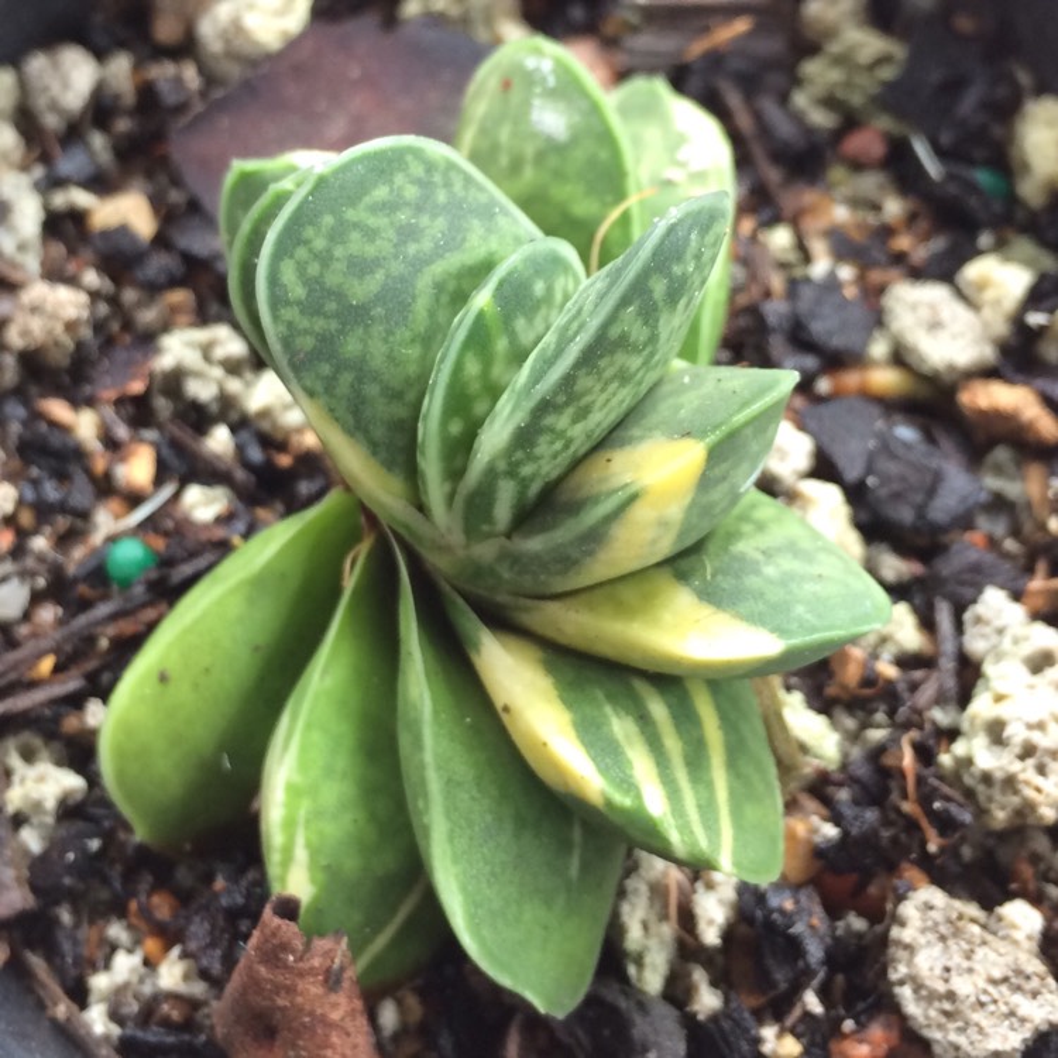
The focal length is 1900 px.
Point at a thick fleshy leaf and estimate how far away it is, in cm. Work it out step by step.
Pixel: (495, 825)
Endpoints: (402, 576), (576, 1003)
Span in the image = sqrt((576 - 402)**2 + (1003 - 576)**2) = 461 px
Real span ~ 2.1 cm
Depth = focal length * real span / span in the image = 1900 * 2.1 / 461 = 8.7 cm
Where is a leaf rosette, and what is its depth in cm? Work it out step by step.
Pixel: (502, 533)
Endpoints: (467, 950), (552, 47)
Span in the image = sqrt((552 - 467)**2 + (950 - 47)**2) = 907 px
Real span ~ 4.1 cm
Depth = focal length * real span / span in the image = 1900 * 4.1 / 907 = 8.6 cm
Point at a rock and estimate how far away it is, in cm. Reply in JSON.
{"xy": [646, 923], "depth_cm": 9.9}
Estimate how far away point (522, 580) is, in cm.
8.7
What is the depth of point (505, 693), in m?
0.087
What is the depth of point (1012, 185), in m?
0.131
